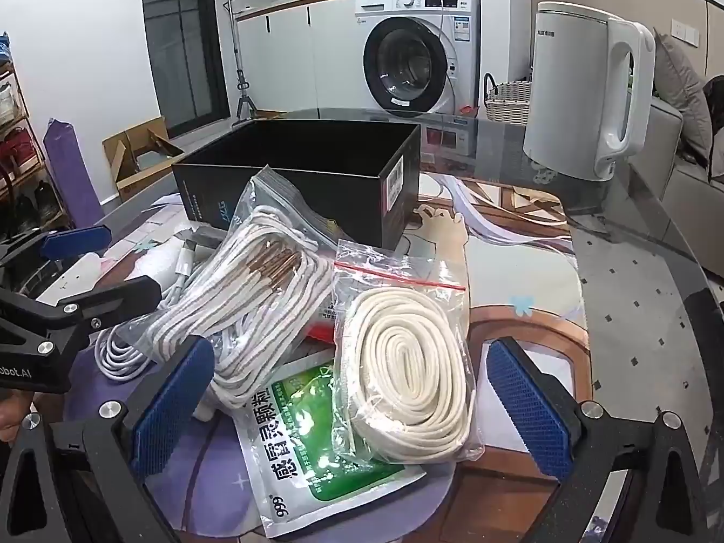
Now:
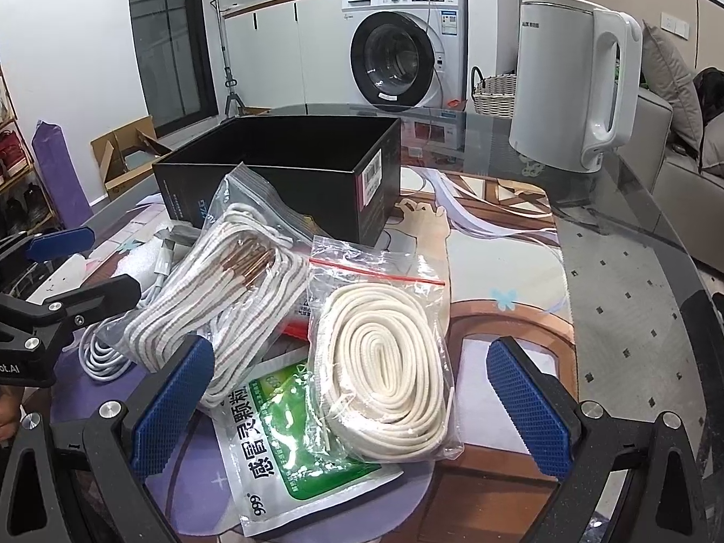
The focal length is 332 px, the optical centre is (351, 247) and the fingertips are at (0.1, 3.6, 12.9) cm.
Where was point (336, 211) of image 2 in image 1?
[360, 216]
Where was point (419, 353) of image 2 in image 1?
[442, 356]
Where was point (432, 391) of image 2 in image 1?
[454, 393]
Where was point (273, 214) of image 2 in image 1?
[298, 217]
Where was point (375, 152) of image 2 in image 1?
[398, 158]
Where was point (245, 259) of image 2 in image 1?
[272, 261]
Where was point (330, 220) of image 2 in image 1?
[352, 224]
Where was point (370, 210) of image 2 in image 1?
[392, 215]
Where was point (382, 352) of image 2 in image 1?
[407, 355]
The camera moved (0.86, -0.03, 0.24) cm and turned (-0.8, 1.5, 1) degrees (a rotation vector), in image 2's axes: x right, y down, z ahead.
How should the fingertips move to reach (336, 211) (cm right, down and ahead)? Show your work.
Match in image 1: (360, 216)
Lens distortion: small
Corrected for the turn = (360, 216) rotated by (0.8, -1.5, -1) degrees = (351, 211)
Disparity in x = 351 − 336 = 15 px
Pixels from centre = 351 − 351 = 0 px
Depth = (focal length × move right − pixels from centre × move ahead) ÷ disparity = (332 × 0.86 − 0 × 0.24) ÷ 15 = (285.52 − 0) ÷ 15 = 285.52 ÷ 15 = 19.0 cm
Right of the camera = (x − centre x) × depth ÷ focal length = (336 − 351) × 19.0 ÷ 332 = -0.9 cm
Down from the camera = (y − centre y) × depth ÷ focal length = (211 − 247) × 19.0 ÷ 332 = -2.1 cm
From the fingertips = (right, down, depth) − fingertips = (-0.9, -2.1, 19.0) − (0.1, 3.6, 12.9) = (-1.0, -5.7, 6.1) cm
Is that point where the fingertips would close? no
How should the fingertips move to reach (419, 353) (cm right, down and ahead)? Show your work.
Match in image 1: (442, 356)
Lens distortion: too large to triangulate
Estimated depth ≈ 14.4 cm
Right of the camera ≈ 3.1 cm
Down from the camera ≈ 4.8 cm
From the fingertips = (right, down, depth) − fingertips = (3.1, 4.8, 14.4) − (0.1, 3.6, 12.9) = (3.0, 1.2, 1.5) cm
Is that point where the fingertips would close? maybe
